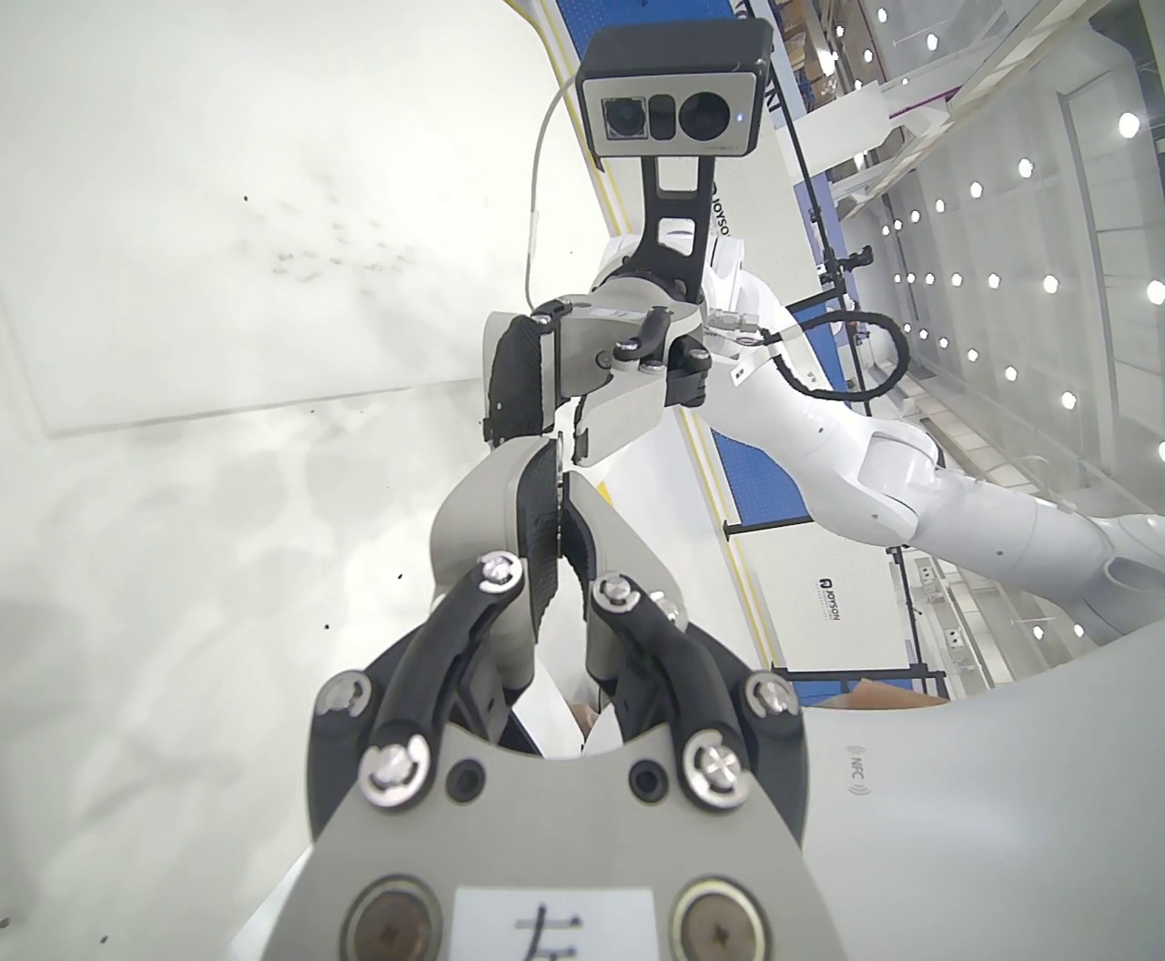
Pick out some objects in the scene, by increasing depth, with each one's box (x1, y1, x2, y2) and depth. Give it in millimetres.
1. black silver depth camera: [576, 18, 774, 157], 141 mm
2. white barrier panel: [0, 0, 607, 430], 188 mm
3. white barrier panel: [604, 121, 821, 304], 2557 mm
4. white barrier panel: [737, 523, 910, 671], 3317 mm
5. brown cardboard box: [785, 32, 805, 72], 4435 mm

